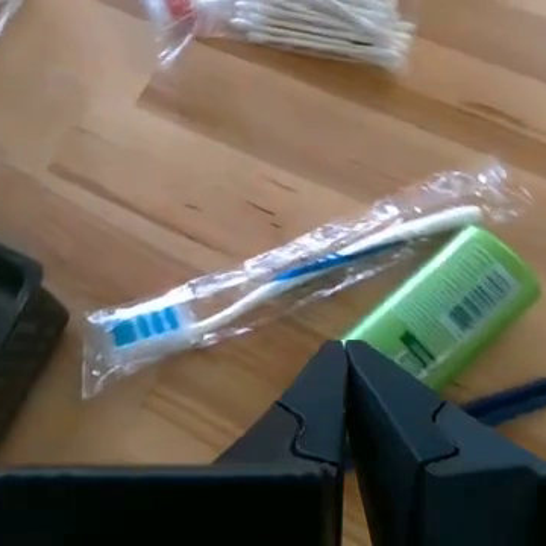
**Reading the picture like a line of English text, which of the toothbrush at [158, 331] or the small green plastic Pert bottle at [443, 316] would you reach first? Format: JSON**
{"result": "the toothbrush"}

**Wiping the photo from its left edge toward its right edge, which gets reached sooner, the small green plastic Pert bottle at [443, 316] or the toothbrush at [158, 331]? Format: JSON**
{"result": "the toothbrush"}

